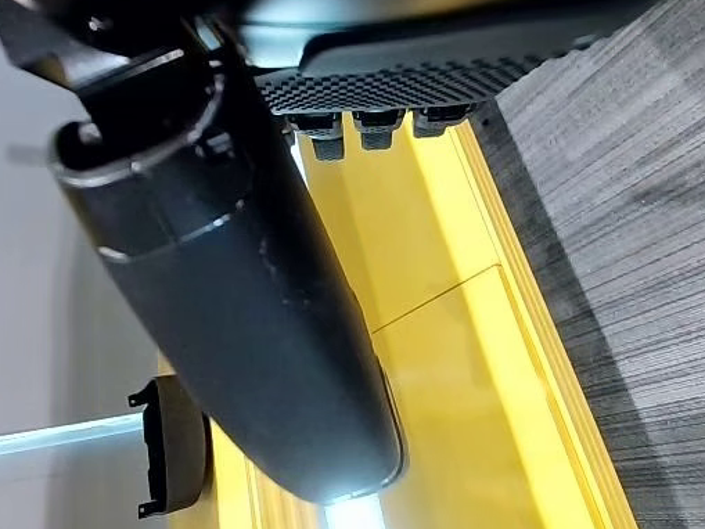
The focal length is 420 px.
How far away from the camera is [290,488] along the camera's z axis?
82 millimetres

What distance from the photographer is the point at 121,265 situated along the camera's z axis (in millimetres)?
55

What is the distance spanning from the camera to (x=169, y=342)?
0.208 feet

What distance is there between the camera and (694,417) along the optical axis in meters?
0.57

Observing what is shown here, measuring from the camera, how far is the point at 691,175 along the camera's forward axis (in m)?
0.56

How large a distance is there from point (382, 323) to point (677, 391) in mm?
444

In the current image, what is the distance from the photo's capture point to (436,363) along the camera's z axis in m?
0.68

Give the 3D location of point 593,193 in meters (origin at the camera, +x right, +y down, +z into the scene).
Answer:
(0.378, -0.113, 0.668)

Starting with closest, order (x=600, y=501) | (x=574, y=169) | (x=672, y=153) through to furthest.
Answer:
1. (x=600, y=501)
2. (x=672, y=153)
3. (x=574, y=169)

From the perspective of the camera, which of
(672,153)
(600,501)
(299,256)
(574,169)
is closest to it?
(299,256)

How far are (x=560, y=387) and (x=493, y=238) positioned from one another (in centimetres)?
21.2

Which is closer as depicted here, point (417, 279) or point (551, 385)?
point (551, 385)

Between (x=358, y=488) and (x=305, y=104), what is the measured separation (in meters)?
0.08

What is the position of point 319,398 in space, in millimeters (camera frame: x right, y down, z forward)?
(-5, 22, 69)

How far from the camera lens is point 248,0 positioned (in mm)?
47

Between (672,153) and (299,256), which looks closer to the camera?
(299,256)

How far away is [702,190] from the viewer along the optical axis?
1.823 ft

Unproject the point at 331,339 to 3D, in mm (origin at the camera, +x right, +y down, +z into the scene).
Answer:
(-3, 12, 67)

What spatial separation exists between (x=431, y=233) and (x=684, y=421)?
0.42 metres

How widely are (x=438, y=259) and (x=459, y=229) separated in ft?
0.21

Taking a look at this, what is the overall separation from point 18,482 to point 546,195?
105.0 centimetres

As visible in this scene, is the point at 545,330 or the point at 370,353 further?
the point at 545,330

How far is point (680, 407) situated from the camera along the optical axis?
0.58 meters
